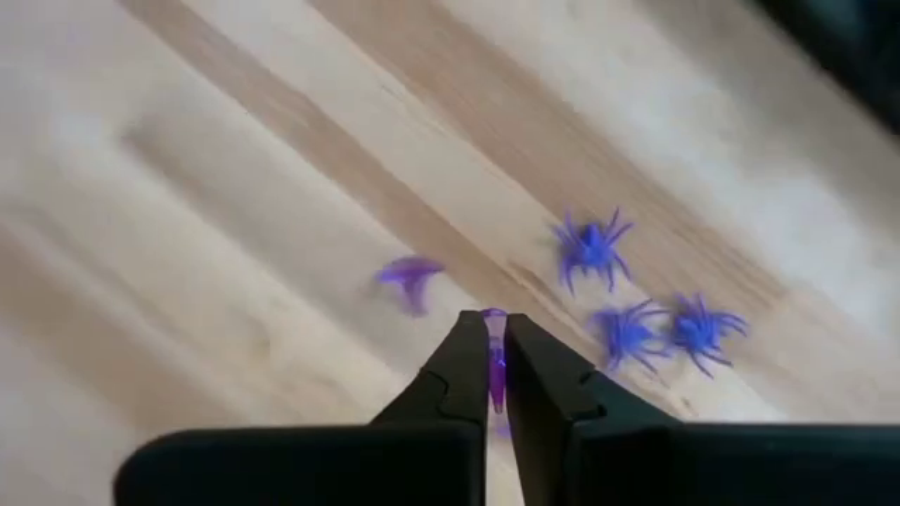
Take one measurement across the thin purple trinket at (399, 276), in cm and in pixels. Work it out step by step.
True size ≈ 1.8 cm
Edges: (381, 269), (423, 287)
Size in the image = sqrt((423 - 381)^2 + (287 - 269)^2) = 46 px
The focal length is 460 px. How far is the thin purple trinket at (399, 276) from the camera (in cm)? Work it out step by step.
Distance = focal length * true size / size in the image = 460 * 1.8 / 46 = 18.0 cm
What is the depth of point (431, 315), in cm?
17.6
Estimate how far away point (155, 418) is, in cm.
18.7
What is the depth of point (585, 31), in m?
0.157
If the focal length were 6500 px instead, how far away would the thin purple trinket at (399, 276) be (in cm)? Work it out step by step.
Distance = focal length * true size / size in the image = 6500 * 1.8 / 46 = 254.3 cm
